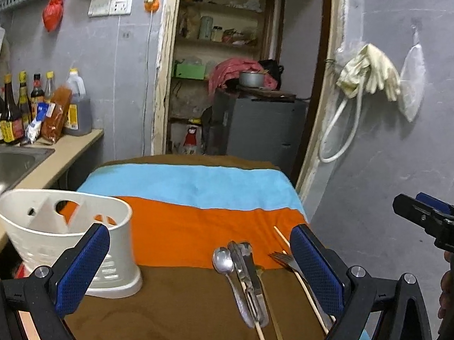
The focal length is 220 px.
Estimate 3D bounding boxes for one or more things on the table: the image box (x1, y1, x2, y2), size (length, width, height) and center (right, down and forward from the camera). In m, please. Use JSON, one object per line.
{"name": "silver spoon", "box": [212, 247, 254, 328], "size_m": [0.132, 0.027, 0.017], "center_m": [0.017, 0.162, 0.277]}

